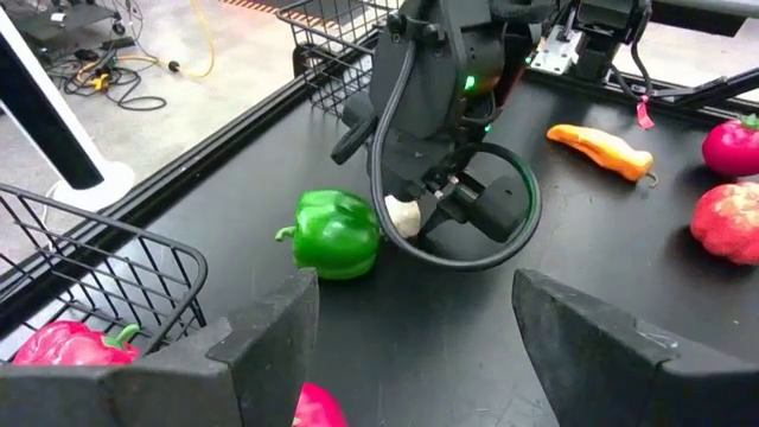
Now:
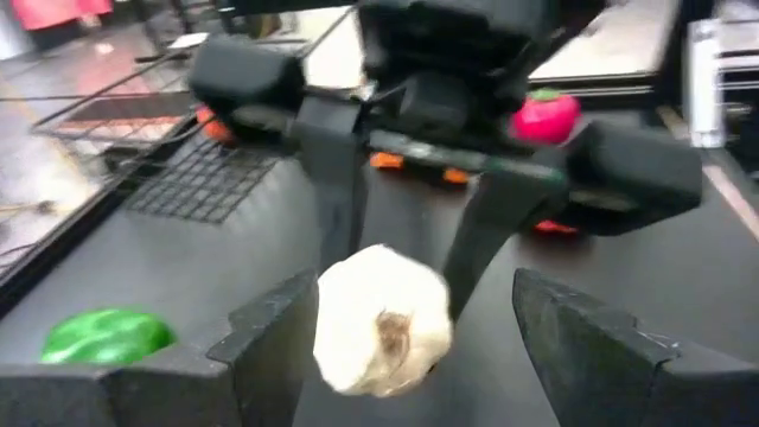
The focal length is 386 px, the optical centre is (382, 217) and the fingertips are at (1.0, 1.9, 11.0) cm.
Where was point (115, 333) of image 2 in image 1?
[339, 210]
